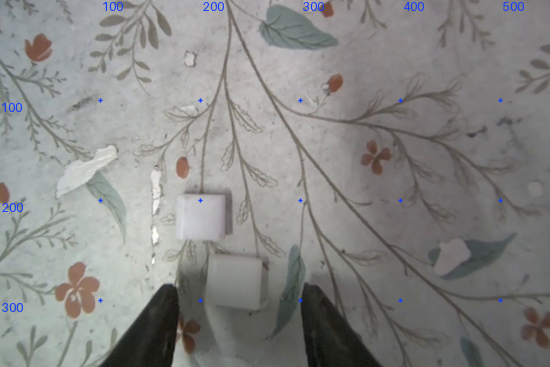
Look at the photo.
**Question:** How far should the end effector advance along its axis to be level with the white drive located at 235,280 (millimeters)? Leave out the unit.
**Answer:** 7

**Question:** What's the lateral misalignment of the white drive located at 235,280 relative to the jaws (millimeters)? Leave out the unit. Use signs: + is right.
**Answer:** -2

